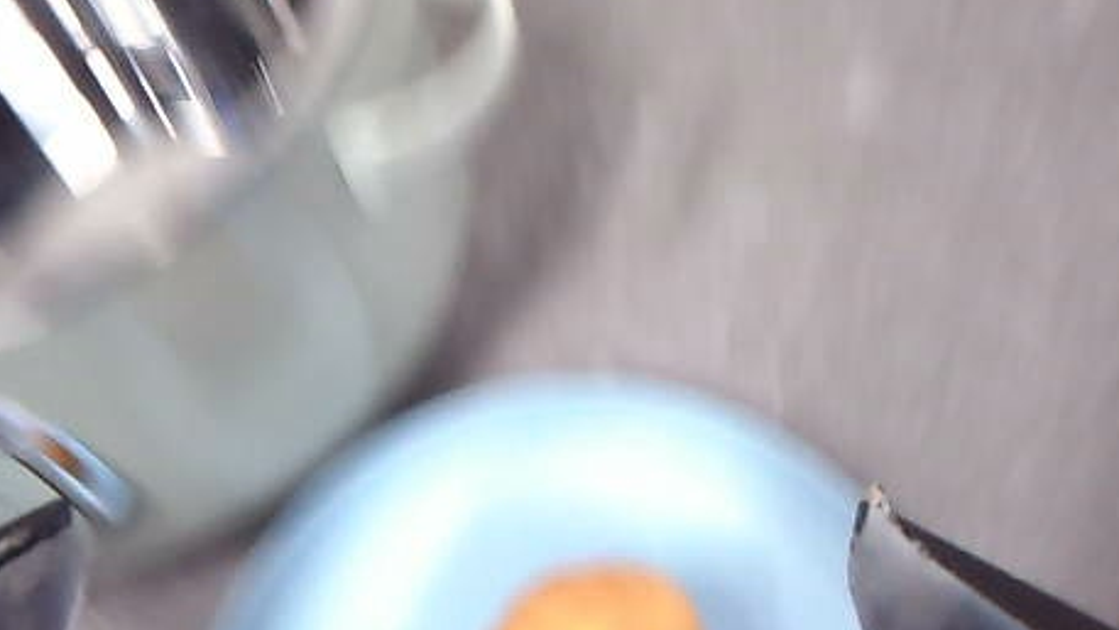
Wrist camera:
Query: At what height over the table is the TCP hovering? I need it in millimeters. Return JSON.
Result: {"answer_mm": 187}
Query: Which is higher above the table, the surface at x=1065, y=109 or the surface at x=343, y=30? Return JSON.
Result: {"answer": "surface at x=343, y=30"}
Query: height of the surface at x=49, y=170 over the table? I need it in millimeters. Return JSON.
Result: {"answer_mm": 34}
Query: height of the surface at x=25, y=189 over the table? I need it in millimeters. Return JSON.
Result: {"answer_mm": 35}
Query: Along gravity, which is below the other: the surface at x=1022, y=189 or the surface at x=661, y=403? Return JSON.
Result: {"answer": "surface at x=1022, y=189"}
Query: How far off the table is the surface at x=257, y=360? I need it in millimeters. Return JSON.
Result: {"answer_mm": 81}
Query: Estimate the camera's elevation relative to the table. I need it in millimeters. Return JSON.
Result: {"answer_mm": 312}
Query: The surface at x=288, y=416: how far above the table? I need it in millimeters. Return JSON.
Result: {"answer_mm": 55}
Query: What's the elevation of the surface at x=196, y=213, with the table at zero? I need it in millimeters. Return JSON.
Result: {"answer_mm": 132}
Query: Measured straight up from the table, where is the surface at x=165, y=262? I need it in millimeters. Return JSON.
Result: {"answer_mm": 127}
